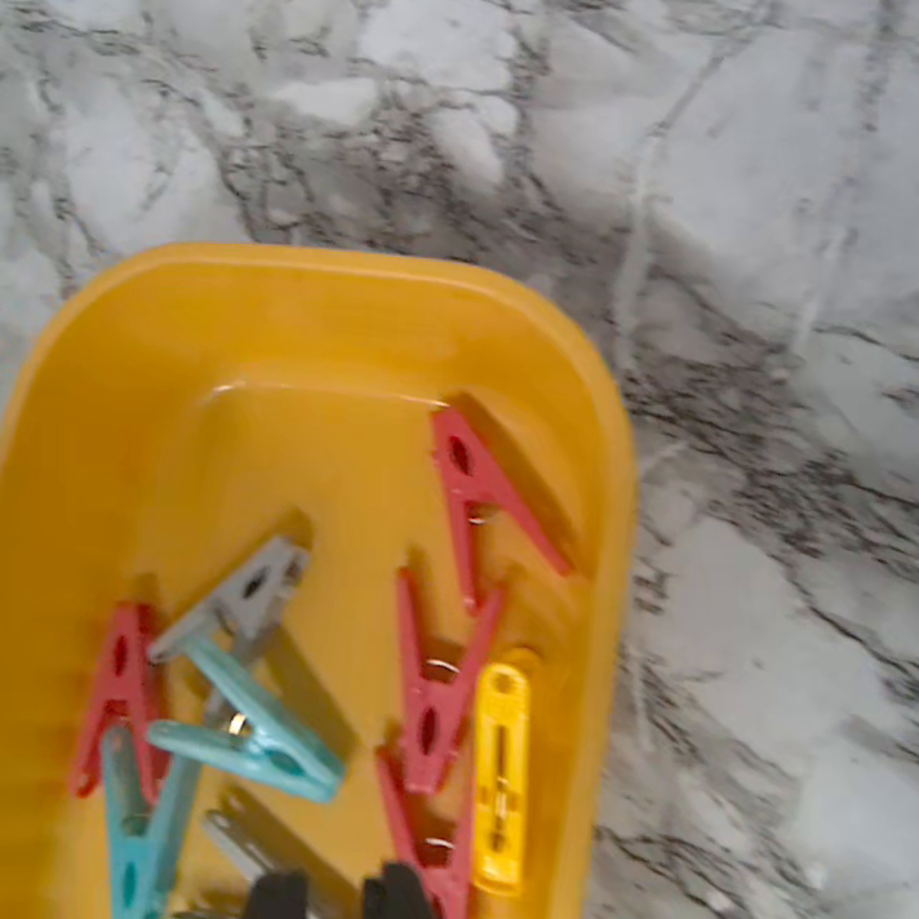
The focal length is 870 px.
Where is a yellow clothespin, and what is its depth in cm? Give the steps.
Location: (506, 678)
Endpoints: (494, 894), (504, 657)
Size in pixels = sqrt((504 - 494)^2 + (894 - 657)^2) = 237 px
Physical size: about 5.6 cm
Distance from the camera = focal length * physical size / size in pixels = 870 * 5.6 / 237 = 20.6 cm
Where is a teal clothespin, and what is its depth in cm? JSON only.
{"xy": [274, 754], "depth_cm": 24.3}
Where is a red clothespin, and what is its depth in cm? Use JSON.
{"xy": [462, 458], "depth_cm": 25.3}
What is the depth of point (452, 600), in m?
0.249
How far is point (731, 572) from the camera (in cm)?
23.1
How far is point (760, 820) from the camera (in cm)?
21.5
